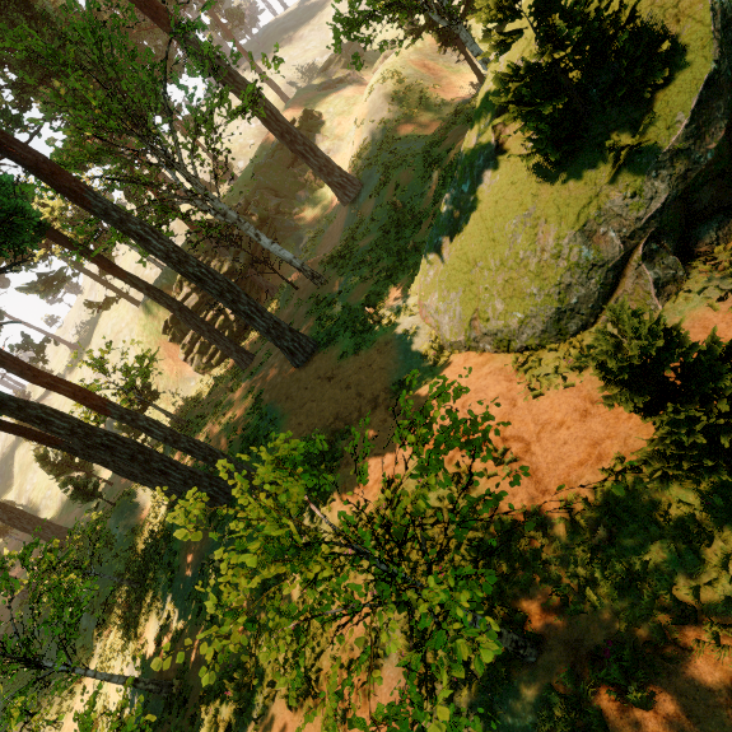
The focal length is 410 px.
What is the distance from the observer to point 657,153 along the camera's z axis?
306 inches

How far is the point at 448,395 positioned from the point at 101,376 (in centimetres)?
6315

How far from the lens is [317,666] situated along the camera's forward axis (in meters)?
8.87

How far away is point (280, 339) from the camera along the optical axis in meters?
18.3

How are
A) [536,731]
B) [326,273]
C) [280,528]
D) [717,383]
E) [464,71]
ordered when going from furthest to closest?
[464,71]
[326,273]
[536,731]
[717,383]
[280,528]

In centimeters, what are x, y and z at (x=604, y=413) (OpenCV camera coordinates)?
(464, 90, 809)

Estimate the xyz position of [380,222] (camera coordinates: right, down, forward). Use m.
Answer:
(0.81, -8.61, 24.07)

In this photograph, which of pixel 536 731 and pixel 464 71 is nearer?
pixel 536 731

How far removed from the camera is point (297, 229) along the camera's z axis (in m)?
38.2

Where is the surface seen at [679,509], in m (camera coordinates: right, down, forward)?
(4.72, 2.16, 6.33)

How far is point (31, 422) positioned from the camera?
13307mm

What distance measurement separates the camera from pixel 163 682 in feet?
44.7

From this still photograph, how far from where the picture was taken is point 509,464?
882 centimetres

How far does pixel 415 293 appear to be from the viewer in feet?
50.4

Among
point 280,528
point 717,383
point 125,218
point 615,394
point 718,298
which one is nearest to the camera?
point 280,528

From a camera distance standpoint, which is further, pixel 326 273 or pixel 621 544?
pixel 326 273

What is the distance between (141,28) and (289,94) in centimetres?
2277

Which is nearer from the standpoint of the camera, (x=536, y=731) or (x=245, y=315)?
(x=536, y=731)

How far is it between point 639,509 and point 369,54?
64.4 m

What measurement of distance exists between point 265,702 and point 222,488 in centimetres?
832

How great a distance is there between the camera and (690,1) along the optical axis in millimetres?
7655

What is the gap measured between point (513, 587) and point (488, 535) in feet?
3.57

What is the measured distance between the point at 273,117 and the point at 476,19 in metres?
22.1
